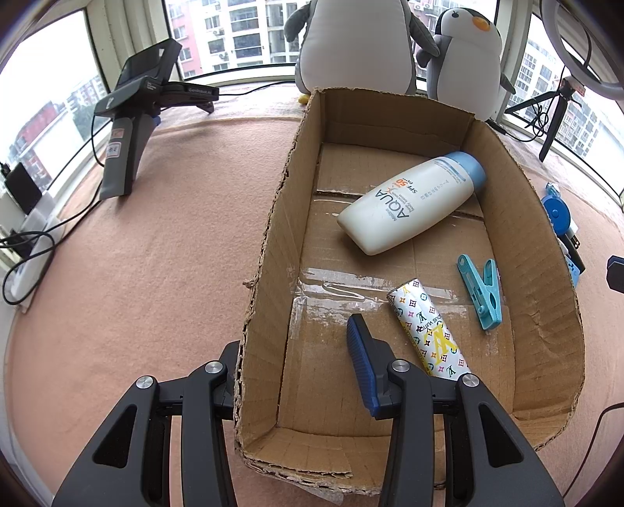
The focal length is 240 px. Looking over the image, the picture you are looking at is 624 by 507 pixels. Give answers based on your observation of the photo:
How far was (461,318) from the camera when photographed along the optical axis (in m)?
0.13

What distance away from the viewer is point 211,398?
62mm

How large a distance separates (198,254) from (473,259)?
0.672ft

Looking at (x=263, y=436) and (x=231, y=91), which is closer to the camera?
(x=263, y=436)

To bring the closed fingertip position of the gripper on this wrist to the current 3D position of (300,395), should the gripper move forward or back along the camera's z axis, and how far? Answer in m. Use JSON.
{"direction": "back", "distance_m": 0.020}

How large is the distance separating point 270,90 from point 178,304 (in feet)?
1.22

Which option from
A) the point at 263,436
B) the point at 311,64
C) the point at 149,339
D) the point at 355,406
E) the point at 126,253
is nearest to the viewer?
the point at 263,436

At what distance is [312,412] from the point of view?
106 millimetres

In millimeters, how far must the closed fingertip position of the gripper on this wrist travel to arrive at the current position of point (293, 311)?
10

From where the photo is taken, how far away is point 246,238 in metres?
0.17

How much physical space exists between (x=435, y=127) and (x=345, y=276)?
0.18 meters

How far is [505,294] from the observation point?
0.434 feet

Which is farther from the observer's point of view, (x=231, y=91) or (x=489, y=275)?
(x=231, y=91)

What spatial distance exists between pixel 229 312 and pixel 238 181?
12.0 cm

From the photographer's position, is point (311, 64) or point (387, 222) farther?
point (311, 64)

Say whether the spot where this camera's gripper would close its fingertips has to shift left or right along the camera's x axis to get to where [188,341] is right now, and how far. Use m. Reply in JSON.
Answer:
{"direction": "left", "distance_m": 0.074}

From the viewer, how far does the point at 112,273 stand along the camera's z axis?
0.15 metres

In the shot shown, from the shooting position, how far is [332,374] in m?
0.12

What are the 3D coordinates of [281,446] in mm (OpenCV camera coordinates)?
(-10, 74, 74)

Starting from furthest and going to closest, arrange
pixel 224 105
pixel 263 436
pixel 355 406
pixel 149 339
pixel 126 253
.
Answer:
1. pixel 224 105
2. pixel 126 253
3. pixel 149 339
4. pixel 355 406
5. pixel 263 436

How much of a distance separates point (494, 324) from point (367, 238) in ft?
0.32

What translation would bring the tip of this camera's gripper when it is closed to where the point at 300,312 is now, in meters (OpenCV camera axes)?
(-0.003, -0.005, 0.004)

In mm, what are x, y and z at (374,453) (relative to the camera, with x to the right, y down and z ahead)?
(31, 90, 81)

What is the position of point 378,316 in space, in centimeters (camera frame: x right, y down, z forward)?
(4.1, 3.3, 13.2)

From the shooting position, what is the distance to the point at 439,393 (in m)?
0.06

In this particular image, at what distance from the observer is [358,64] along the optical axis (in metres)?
0.23

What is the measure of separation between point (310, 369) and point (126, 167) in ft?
0.86
